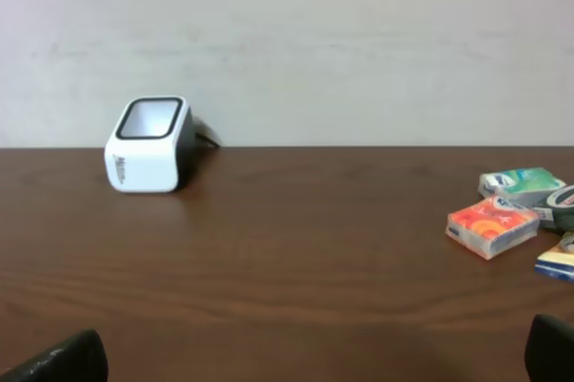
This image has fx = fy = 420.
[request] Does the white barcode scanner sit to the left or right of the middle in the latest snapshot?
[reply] Left.
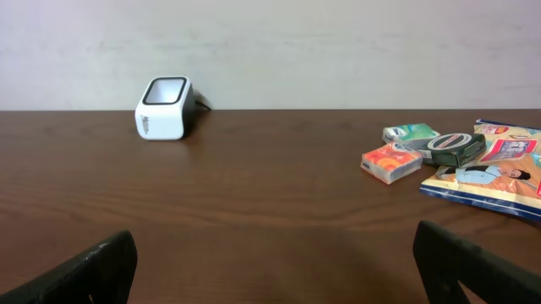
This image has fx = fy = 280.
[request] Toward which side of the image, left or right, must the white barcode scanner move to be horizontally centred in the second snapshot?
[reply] Right.
